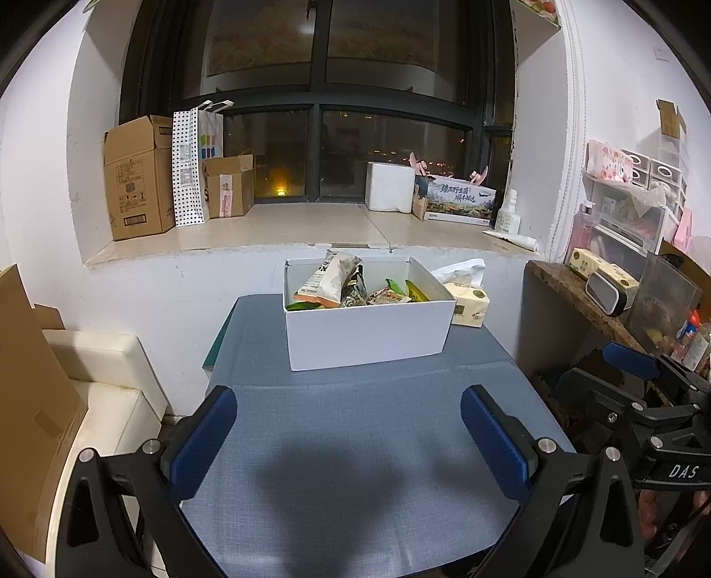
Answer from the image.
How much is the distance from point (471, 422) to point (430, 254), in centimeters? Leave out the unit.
62.0
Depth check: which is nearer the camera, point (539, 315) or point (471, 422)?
point (471, 422)
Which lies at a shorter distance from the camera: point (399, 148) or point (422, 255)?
point (422, 255)
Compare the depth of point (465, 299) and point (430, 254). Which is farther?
point (430, 254)
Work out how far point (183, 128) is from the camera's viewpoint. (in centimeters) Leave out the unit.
59.1
